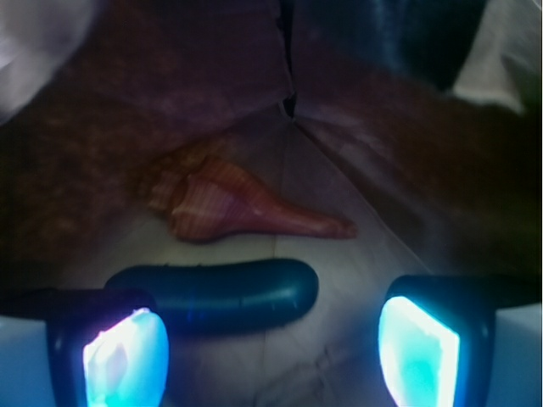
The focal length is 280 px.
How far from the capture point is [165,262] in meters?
0.112

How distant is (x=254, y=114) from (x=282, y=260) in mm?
63

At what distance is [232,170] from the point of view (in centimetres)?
10.3

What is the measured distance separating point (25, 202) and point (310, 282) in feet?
0.339

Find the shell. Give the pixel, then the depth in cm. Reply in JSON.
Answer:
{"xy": [242, 208], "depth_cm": 10.2}

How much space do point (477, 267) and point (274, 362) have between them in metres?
0.085

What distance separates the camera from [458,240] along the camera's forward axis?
10.4cm

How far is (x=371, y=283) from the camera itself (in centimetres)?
10.5

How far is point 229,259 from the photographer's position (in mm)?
111

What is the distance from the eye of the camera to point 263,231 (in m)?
0.110

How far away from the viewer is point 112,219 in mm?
114

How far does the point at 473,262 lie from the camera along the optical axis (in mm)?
102

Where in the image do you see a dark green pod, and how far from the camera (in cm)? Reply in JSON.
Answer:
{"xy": [216, 292], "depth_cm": 9.1}

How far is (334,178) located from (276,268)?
49mm

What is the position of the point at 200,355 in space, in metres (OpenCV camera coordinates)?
(-0.021, 0.055, 0.102)

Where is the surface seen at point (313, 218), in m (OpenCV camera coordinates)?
(0.022, 0.004, 0.111)
